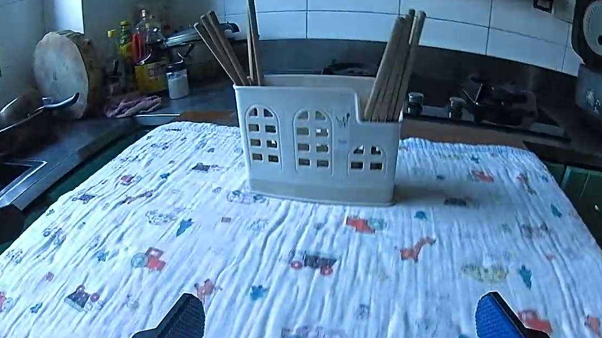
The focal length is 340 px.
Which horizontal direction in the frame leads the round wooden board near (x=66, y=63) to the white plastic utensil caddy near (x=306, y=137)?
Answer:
right
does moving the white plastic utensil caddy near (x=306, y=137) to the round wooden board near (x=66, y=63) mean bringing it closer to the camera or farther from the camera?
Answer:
farther
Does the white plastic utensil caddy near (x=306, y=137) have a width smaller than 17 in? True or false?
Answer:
true
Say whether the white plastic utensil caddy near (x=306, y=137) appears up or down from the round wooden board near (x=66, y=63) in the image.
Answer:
down
